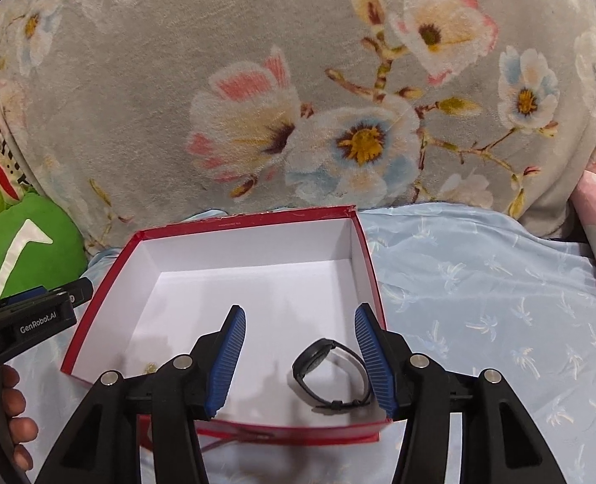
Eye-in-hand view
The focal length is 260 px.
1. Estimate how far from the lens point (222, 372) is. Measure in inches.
The depth is 3.1 inches.
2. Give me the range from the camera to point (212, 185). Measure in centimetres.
Approximately 40.3 centimetres.
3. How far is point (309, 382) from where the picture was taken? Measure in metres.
It's about 0.240 metres away.
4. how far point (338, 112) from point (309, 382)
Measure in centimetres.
~33.2 centimetres
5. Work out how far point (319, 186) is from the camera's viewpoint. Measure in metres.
0.412 metres.
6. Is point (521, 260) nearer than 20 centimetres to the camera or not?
No.
